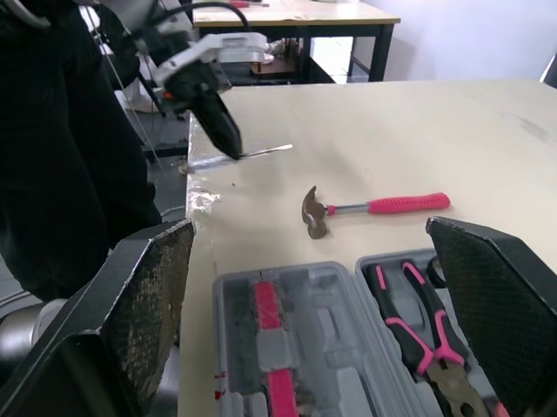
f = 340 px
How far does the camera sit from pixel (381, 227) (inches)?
14.9 in
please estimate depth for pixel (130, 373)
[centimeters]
6.1 cm
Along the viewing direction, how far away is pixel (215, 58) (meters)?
0.334 m
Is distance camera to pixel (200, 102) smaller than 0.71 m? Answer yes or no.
yes
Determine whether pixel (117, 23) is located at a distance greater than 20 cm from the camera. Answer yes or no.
yes
